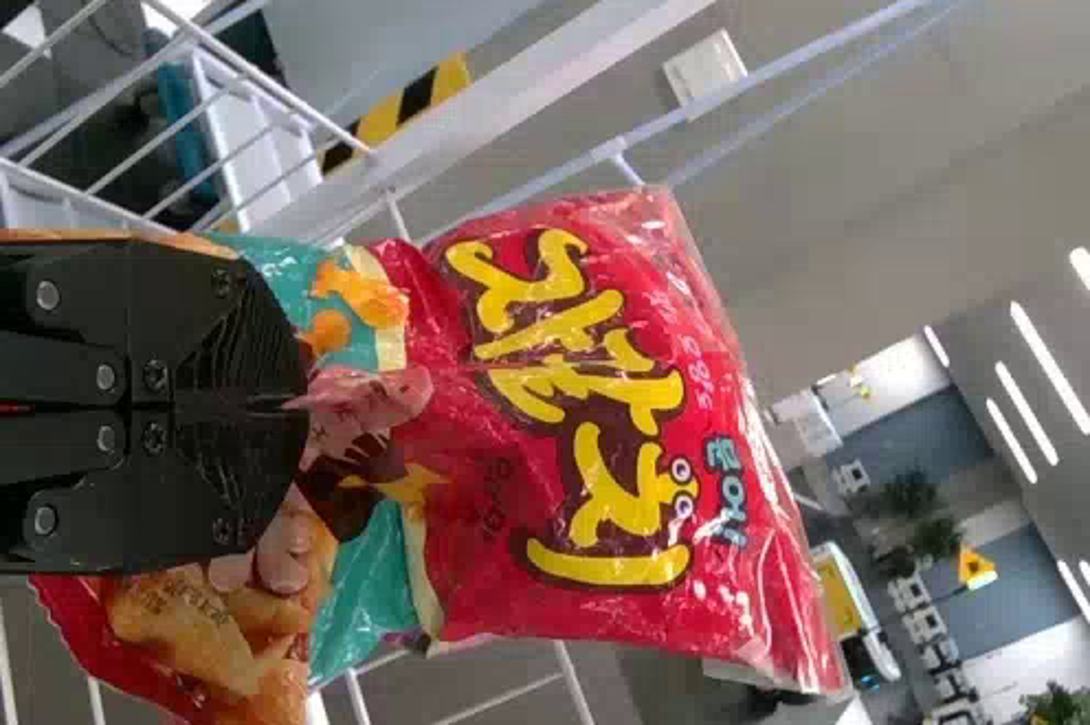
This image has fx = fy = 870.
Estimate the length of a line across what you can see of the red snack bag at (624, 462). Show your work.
True size: about 10.2 cm
Edges: (405, 519), (761, 428)
Size in the image = sqrt((761 - 405)^2 + (519 - 428)^2) = 367 px
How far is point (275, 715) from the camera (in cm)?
18.9
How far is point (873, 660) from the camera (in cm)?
416.2
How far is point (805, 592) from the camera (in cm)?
24.7
